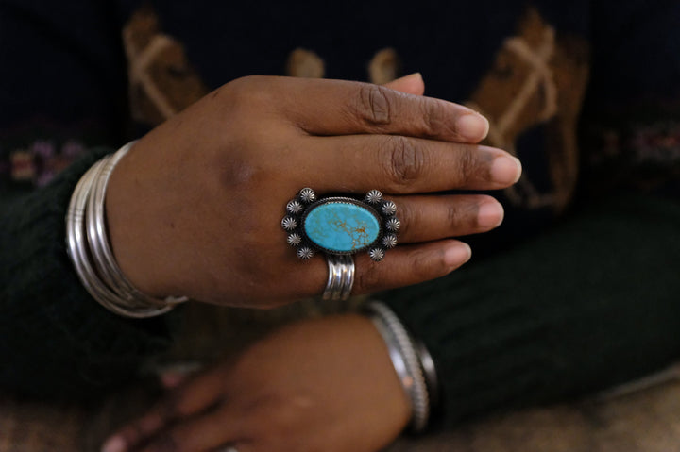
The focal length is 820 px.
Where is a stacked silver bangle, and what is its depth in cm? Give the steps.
Position in the image: (100, 251)
Opposite edges: (81, 177), (127, 315)
Size in the image = √((127 − 81)² + (315 − 177)²) = 145 px
True size ≈ 5.8 cm
Depth = focal length × true size ÷ size in the image = 820 × 5.8 ÷ 145 = 32.8 cm
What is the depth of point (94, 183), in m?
0.33
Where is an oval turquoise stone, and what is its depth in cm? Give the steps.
Position in the image: (341, 226)
Opposite edges: (304, 224), (380, 229)
Size in the image = √((380 − 304)² + (229 − 224)²) = 76 px
True size ≈ 2.7 cm
Depth = focal length × true size ÷ size in the image = 820 × 2.7 ÷ 76 = 29.1 cm
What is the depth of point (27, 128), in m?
0.43
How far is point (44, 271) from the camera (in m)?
0.33
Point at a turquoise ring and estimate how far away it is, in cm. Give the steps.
Position in the image: (341, 225)
Opposite edges: (281, 223), (399, 226)
Size in the image = √((399 − 281)² + (226 − 223)²) = 118 px
True size ≈ 4.2 cm
Depth = focal length × true size ÷ size in the image = 820 × 4.2 ÷ 118 = 29.2 cm
